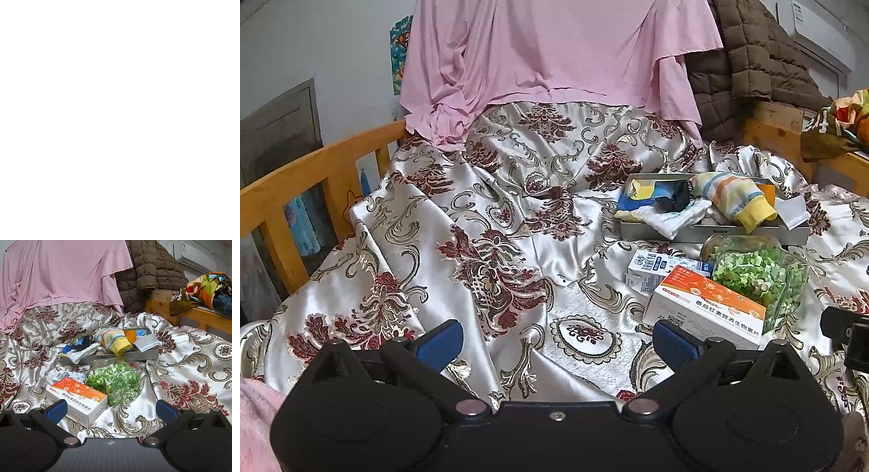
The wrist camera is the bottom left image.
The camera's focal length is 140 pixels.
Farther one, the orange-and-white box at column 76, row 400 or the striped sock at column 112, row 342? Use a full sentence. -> Depth comparison of the orange-and-white box at column 76, row 400 and the striped sock at column 112, row 342: the farther is the striped sock.
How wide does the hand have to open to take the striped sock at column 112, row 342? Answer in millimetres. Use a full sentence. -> The breadth of the striped sock at column 112, row 342 is about 88 millimetres.
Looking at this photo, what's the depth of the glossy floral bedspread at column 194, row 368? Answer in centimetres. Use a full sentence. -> The distance between the lens and the glossy floral bedspread at column 194, row 368 is 37.3 centimetres.
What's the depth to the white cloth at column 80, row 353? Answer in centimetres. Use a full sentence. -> The depth of the white cloth at column 80, row 353 is 43.5 centimetres.
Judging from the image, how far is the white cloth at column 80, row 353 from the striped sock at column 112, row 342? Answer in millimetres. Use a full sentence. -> In the real scene, the white cloth at column 80, row 353 and the striped sock at column 112, row 342 are separated by 107 millimetres, point to point.
